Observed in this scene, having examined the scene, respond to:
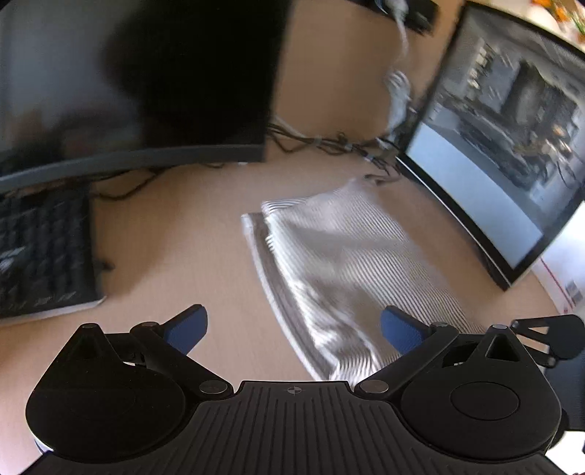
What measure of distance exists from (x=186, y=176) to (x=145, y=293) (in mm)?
202

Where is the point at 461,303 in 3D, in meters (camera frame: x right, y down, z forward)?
(0.239, 0.079, 0.327)

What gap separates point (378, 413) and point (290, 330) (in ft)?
0.648

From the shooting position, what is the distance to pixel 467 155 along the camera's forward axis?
424 millimetres

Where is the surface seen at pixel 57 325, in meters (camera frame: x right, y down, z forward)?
(-0.212, 0.072, 0.179)

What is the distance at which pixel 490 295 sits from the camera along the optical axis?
35.5 centimetres

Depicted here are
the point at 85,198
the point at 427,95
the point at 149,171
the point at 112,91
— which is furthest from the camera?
the point at 427,95

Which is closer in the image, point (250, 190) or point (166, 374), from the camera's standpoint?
point (166, 374)

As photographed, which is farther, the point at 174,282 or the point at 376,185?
the point at 376,185

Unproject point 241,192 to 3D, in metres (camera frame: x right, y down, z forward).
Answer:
(-0.067, -0.074, 0.376)

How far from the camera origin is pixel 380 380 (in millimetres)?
63

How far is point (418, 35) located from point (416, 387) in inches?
25.73

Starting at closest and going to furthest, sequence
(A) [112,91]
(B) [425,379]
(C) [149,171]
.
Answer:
(B) [425,379] < (A) [112,91] < (C) [149,171]

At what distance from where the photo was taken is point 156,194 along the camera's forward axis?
0.333 m

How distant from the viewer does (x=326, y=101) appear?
18.99 inches

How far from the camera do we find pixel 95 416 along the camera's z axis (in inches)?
1.69

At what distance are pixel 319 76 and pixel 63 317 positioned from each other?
1.711 feet

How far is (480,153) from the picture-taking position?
0.407 metres

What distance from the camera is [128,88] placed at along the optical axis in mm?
169

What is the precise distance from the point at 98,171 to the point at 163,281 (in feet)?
0.404

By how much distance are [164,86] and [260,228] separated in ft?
0.636

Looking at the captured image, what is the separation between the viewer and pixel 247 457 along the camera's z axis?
4.1 centimetres
